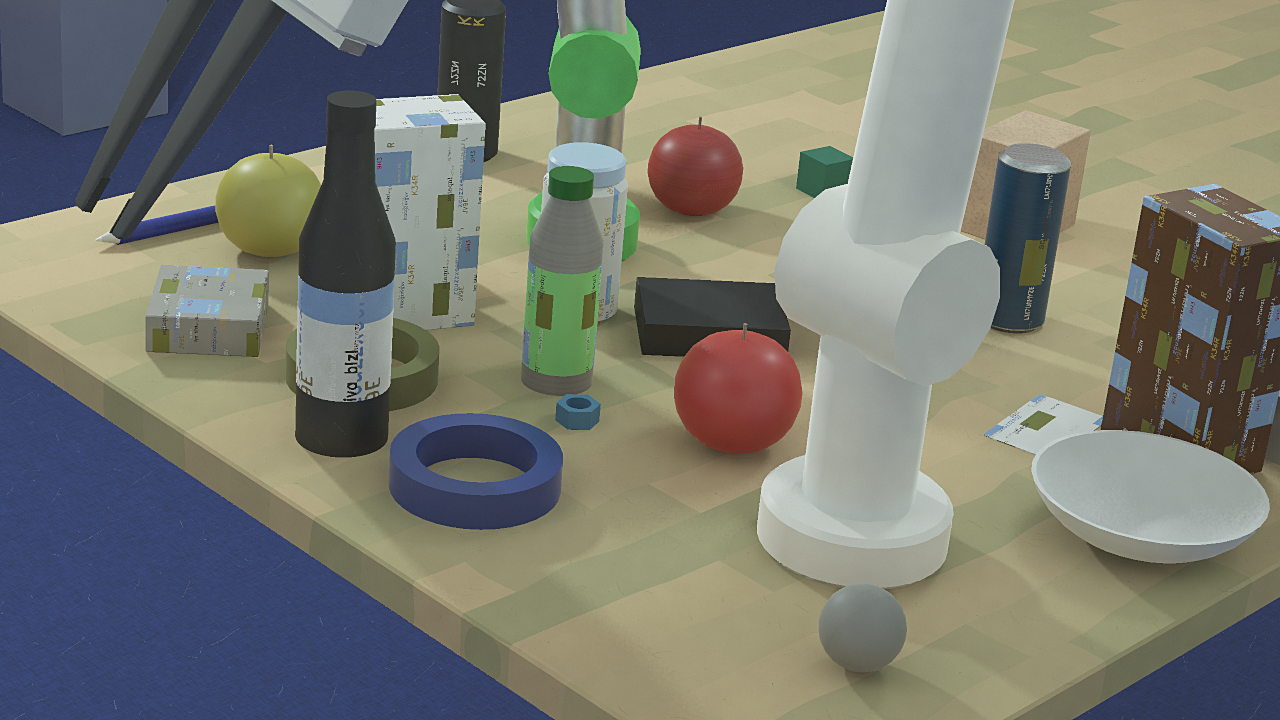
[request] Work out how far the bottle at x=345, y=294 is from the camera's viewpoint. (Unit: m)
[reply] Its depth is about 1.47m.
[request] distance from camera to the spot at x=807, y=400? (Unit: m)
[reply] About 1.65m from the camera.
[request] What distance is the can at x=1026, y=231 from the camera at? (Unit: m)
[reply] About 1.74m from the camera.
[request] I'd like the distance from the camera to the spot at x=421, y=370. (Unit: m)
[reply] Close to 1.59m.
[request] How do the spot at x=944, y=94 and the box at x=703, y=312 compare, which is closer to the camera?
[reply] The spot at x=944, y=94 is closer to the camera.
